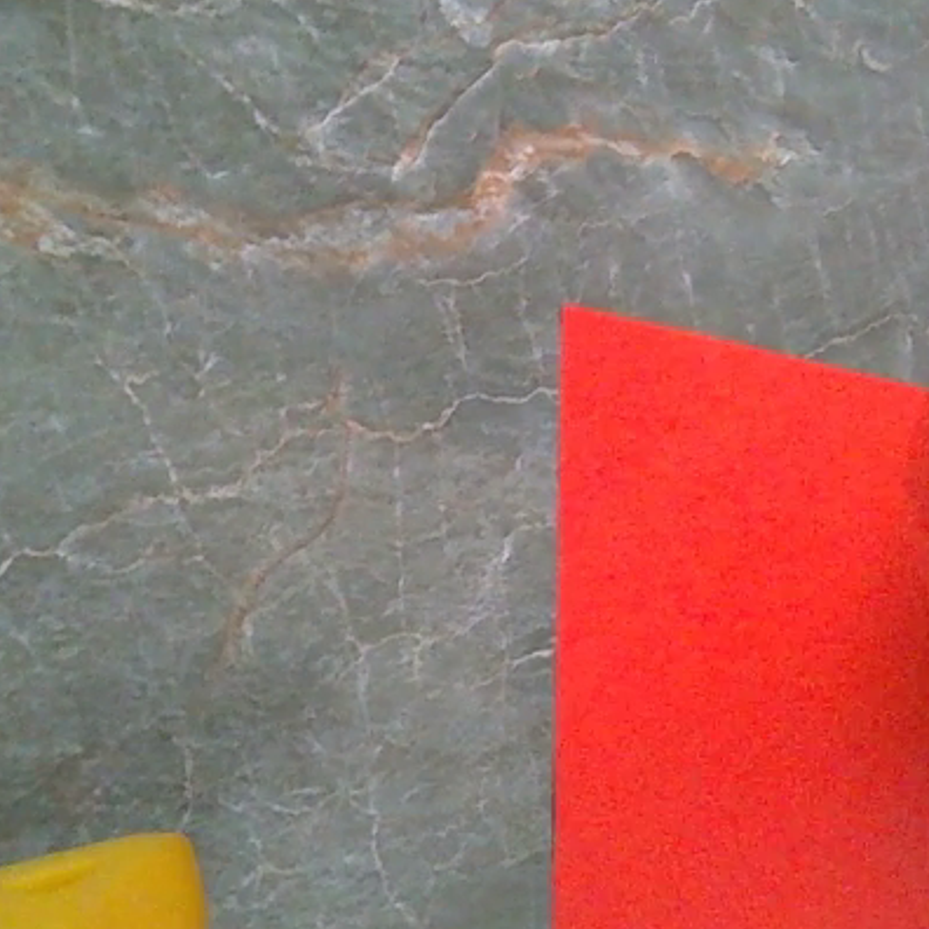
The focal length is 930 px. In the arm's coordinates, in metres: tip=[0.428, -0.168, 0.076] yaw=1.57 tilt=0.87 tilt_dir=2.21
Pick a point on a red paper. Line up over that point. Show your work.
Red paper: at (801, 697)
Where the gripper would land: (342, 776)
Error right in the picture ≈ 0.110 m
Error up in the picture ≈ 0.000 m
Picture right, in the arm's axes = (cos(yaw), sin(yaw)) = (cos(1.57), sin(1.57)) = (0.001, 1.000)
Picture up, in the arm's axes = (-sin(yaw), cos(yaw)) = (-1.000, 0.001)
Move = error right × picture right + error up × picture up = 0.110 × (0.001, 1.000) + 0.000 × (-1.000, 0.001) = (0.000, 0.110) m
Goal = tip + move = (0.428, -0.168) + (0.000, 0.110) = (0.428, -0.058) m
Distance to move = √(0.000² + 0.110²) = 0.110 m
Lined up before moving (within 0.02 m)? 0.110 ≥ 0.02, so no
